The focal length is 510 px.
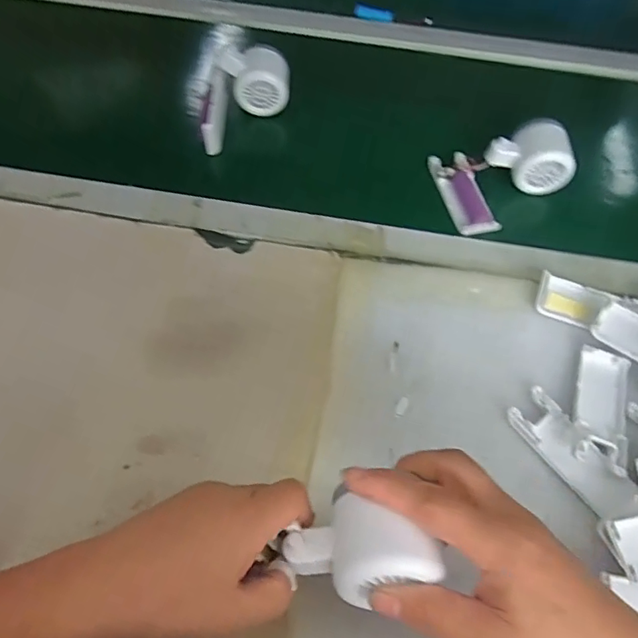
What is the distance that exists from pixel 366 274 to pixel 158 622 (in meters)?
0.323

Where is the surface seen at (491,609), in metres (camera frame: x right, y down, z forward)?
(0.076, 0.128, 0.223)

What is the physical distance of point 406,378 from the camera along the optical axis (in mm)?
427

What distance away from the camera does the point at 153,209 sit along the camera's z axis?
0.508 metres

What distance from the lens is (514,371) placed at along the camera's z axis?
43.0 centimetres

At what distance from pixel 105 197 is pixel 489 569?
474 mm

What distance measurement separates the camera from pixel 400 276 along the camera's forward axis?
0.474 m

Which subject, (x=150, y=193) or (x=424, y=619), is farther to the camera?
(x=150, y=193)

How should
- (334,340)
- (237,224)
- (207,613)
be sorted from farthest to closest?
(237,224)
(334,340)
(207,613)

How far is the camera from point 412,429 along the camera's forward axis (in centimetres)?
40.9

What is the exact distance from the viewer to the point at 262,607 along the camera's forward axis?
262mm

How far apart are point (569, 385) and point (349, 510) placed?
24.5cm

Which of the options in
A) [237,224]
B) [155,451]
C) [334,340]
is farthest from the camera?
[237,224]

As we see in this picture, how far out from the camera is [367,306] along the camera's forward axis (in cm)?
45.8

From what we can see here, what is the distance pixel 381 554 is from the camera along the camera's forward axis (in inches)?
10.04

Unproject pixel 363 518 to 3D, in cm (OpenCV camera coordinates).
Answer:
(2.3, 10.5, 26.7)

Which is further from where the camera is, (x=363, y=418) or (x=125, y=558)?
(x=363, y=418)

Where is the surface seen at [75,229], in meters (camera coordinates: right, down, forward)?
(-0.240, -0.089, 0.500)

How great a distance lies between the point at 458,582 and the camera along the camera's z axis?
0.244m

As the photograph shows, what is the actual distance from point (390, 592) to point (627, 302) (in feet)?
1.143

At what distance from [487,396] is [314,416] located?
0.146 meters

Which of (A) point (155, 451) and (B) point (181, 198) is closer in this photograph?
(A) point (155, 451)

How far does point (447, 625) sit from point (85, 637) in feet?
0.536
